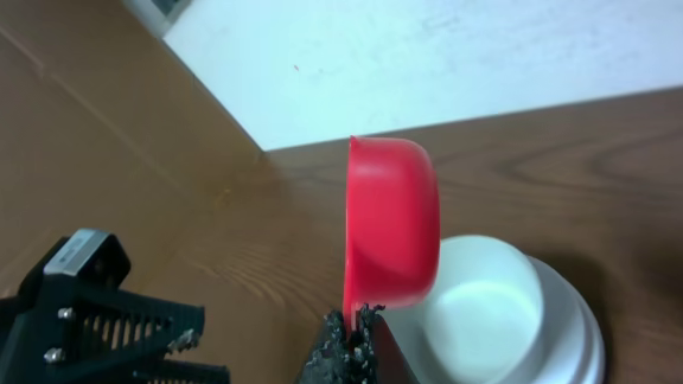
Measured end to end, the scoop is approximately 47 mm.
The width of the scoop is 25 mm.
